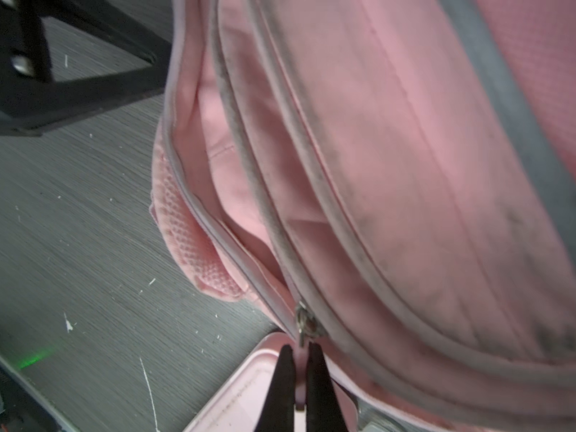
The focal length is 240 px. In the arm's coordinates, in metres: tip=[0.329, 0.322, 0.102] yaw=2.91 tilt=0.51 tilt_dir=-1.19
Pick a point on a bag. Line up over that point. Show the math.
Bag: at (408, 159)
Going straight down, the gripper lands at: (335, 286)
Offset right in the picture ≈ 0.037 m
Offset up in the picture ≈ 0.067 m
Picture right, in the arm's axes = (cos(yaw), sin(yaw)) = (cos(2.91), sin(2.91)) = (-0.973, 0.230)
Picture up, in the arm's axes = (-sin(yaw), cos(yaw)) = (-0.230, -0.973)
Move = offset right × picture right + offset up × picture up = 0.037 × (-0.973, 0.230) + 0.067 × (-0.230, -0.973) = (-0.051, -0.057) m
Goal = tip + move = (0.329, 0.322) + (-0.051, -0.057) = (0.278, 0.265) m
Distance to move = √((-0.051)² + (-0.057)²) = 0.076 m
Lined up before the move (within 0.02 m)? 0.076 ≥ 0.02, so no
